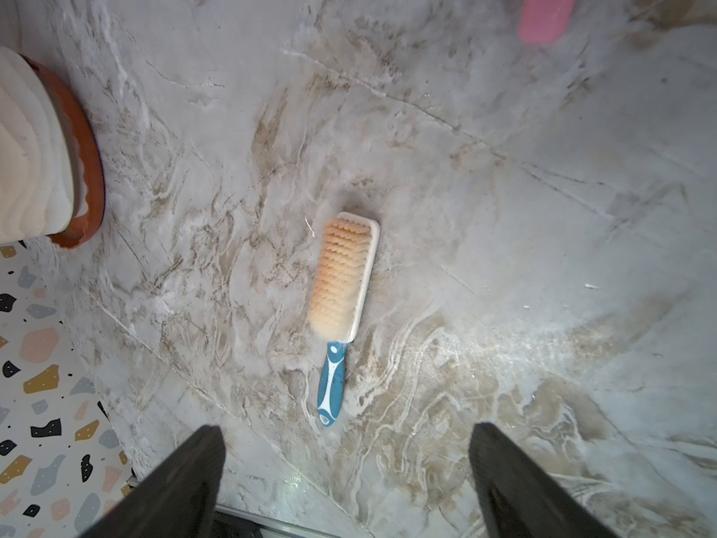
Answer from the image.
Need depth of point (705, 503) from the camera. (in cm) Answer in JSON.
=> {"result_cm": 17.5}
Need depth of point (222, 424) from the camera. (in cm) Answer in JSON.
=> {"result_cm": 38.4}
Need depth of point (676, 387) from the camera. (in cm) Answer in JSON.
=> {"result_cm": 16.6}
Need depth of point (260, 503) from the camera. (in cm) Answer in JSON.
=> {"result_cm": 39.7}
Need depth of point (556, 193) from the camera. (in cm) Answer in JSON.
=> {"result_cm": 16.5}
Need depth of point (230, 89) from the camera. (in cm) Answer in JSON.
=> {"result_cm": 23.9}
